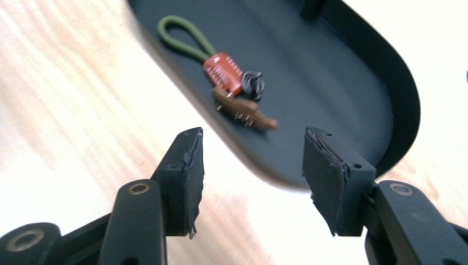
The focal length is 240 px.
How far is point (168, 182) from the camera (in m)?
0.071
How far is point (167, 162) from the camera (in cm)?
7.4
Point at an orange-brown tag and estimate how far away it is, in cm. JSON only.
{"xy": [223, 71], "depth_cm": 21.6}
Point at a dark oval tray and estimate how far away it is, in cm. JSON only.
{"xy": [340, 88], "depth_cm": 22.1}
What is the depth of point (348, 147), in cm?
8.3
